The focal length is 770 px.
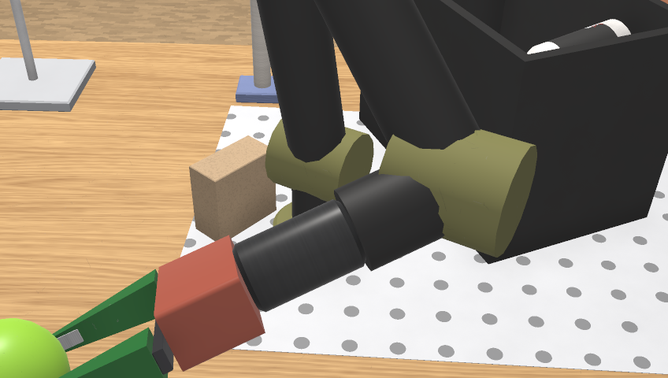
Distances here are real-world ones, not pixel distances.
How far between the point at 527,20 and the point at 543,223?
28.9cm

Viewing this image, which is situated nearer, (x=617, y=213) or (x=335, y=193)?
(x=335, y=193)

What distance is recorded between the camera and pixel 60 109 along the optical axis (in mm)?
978

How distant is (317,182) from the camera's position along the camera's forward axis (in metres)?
0.678

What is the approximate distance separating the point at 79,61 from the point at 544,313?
0.714 metres

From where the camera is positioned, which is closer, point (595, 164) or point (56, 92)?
point (595, 164)

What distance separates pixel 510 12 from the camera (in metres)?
0.952

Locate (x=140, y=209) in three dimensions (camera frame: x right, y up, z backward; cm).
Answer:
(-20.6, -2.2, -82.0)

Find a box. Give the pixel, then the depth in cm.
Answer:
(231, 189), 75.2 cm

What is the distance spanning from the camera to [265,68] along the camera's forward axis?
3.268ft

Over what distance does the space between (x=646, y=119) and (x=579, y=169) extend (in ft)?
0.261

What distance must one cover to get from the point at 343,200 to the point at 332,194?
0.773 feet

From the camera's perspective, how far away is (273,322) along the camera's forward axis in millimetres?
690

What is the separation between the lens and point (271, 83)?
1.022 meters

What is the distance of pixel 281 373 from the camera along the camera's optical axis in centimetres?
64.4

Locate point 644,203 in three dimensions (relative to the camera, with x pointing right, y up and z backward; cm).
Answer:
(32.6, -1.5, -81.0)

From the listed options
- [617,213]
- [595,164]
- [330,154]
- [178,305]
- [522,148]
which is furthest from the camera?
[617,213]

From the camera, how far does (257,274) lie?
1.426 ft
